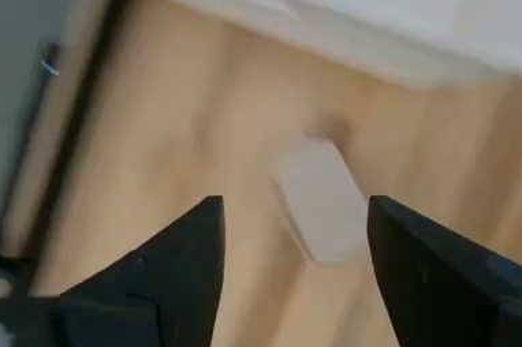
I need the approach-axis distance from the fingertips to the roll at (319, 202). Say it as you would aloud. Two hundred thirty-four millimetres.
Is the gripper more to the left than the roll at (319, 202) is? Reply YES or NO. YES.
